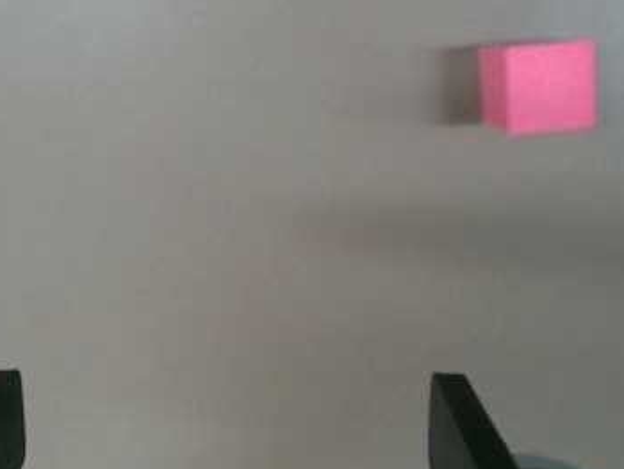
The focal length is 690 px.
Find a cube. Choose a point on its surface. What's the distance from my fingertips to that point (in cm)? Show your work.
Where the fingertips would meet: at (226, 411), depth ~ 16.4 cm
Cube: at (539, 84), depth ~ 46.3 cm
Forward = object depth - fingertip depth = 46.3 - 16.4 = 29.9 cm
Right of the fingertips ~ 19.2 cm
Down from the fingertips ~ -10.6 cm
Distance = sqrt(forward**2 + right**2 + down**2) = sqrt(29.9**2 + 19.2**2 + (-10.6)**2) = 37.1 cm
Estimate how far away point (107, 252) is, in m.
0.55
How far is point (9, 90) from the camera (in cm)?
52.3
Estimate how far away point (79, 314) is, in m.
0.56
